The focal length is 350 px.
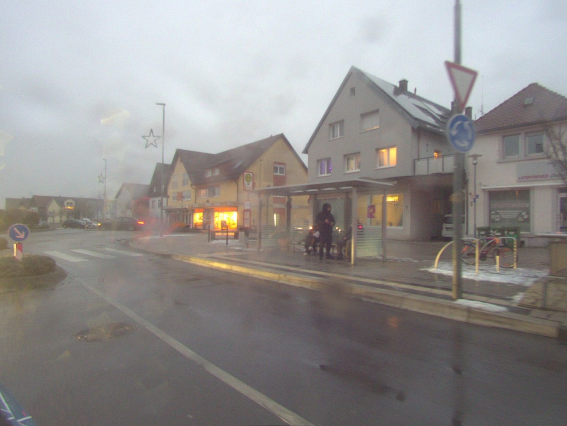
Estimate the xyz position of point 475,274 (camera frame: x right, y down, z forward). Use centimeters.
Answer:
(429, 134, 801)

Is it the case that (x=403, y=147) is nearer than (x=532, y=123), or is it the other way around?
(x=532, y=123)

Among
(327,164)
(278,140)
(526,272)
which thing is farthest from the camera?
(278,140)

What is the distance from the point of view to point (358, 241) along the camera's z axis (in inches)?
388

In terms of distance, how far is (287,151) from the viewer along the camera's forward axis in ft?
152

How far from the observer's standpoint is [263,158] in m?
43.8

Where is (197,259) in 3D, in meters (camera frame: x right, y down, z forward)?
(-2.66, 1.40, 10.90)

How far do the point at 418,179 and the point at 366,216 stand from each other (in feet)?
42.5

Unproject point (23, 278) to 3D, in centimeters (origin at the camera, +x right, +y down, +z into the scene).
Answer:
(-593, 146, 794)

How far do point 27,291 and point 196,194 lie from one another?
44.3 meters

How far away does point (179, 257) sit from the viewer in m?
11.9

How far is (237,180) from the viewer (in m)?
41.8

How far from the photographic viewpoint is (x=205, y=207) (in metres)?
45.7

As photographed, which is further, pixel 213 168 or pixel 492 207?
pixel 213 168

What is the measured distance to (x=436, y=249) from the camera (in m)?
25.0

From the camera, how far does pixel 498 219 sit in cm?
1989

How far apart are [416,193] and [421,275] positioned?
54.7ft

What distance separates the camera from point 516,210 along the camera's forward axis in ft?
63.5

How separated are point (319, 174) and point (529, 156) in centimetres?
1504

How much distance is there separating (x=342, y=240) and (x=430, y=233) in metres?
15.7

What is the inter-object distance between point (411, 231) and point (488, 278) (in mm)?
15926

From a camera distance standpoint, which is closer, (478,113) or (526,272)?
(478,113)

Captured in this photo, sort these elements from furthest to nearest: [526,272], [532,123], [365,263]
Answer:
1. [532,123]
2. [365,263]
3. [526,272]
